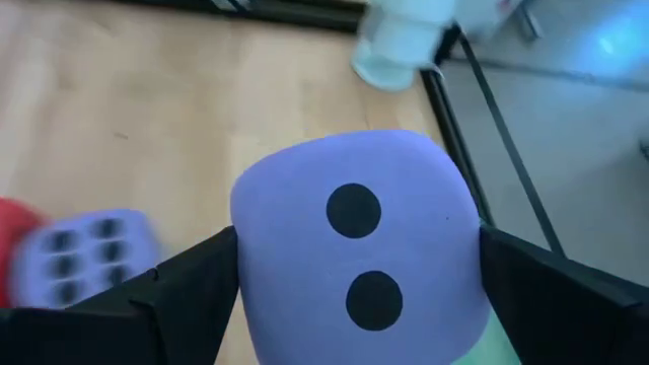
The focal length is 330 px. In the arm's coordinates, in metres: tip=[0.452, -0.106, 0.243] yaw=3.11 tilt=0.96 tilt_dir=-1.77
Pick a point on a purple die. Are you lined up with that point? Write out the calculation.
Purple die: pixel (356, 254)
Spot straight below the gripper: (358, 241)
Gap right in the picture ≈ -0.005 m
Gap up in the picture ≈ -0.009 m
Picture right, in the arm's axes = (cos(yaw), sin(yaw)) = (cos(3.11), sin(3.11)) = (-1.000, 0.032)
Picture up, in the arm's axes = (-sin(yaw), cos(yaw)) = (-0.032, -1.000)
Move = gap right * picture right + gap up * picture up = -0.005 * (-1.000, 0.032) + (-0.009) * (-0.032, -1.000) = (0.005, 0.009) m
New position = tip + move = (0.452, -0.106) + (0.005, 0.009) = (0.457, -0.097) m
Distance to move = sqrt(0.005^2 + 0.009^2) = 0.010 m
Lined up (within 0.02 m)? 0.010 < 0.02, so yes
